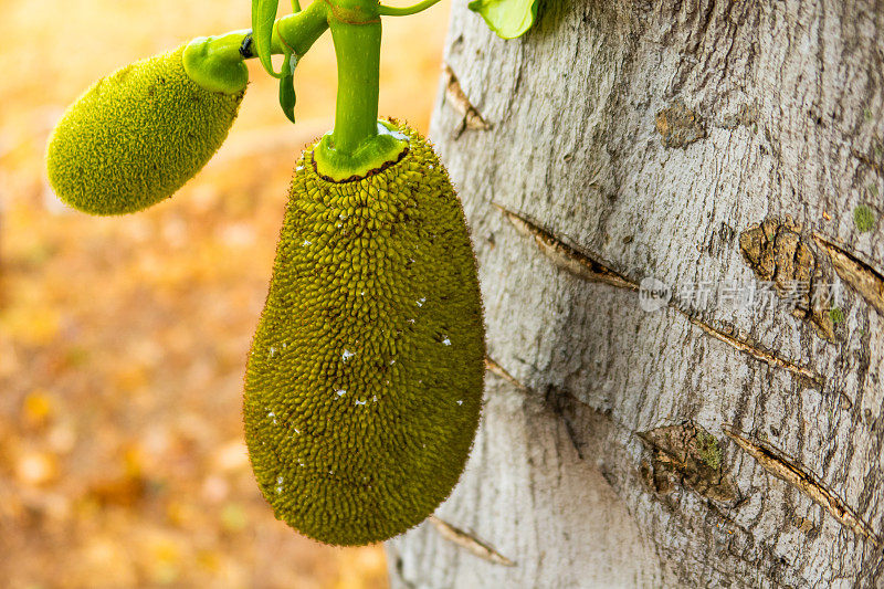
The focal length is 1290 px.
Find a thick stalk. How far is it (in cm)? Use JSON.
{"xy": [356, 82], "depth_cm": 66.4}
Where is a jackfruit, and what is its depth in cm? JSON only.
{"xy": [366, 350], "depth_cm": 66.4}
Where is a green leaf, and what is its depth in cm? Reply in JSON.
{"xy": [288, 86], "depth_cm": 71.0}
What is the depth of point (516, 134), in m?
0.75
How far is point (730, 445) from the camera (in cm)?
69.7
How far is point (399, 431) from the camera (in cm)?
67.8
